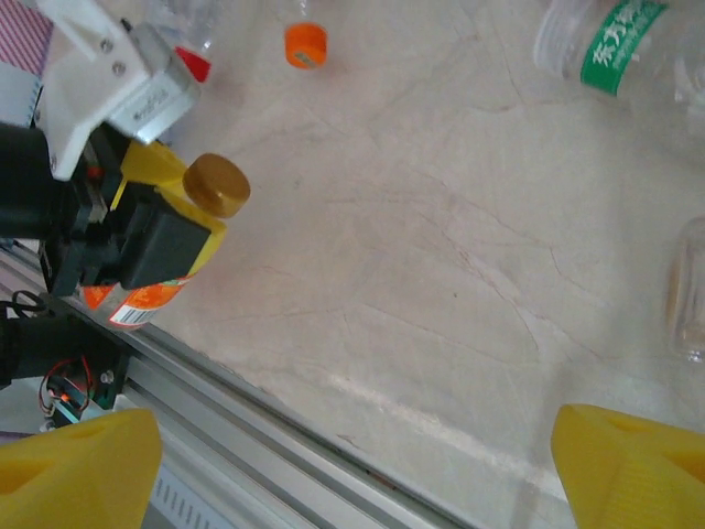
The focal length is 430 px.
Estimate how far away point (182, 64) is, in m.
0.202
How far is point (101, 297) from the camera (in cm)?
26.8
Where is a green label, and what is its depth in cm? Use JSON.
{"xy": [617, 39], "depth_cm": 18.9}
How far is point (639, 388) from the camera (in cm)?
21.1
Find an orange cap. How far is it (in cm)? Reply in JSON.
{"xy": [306, 44], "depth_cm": 29.9}
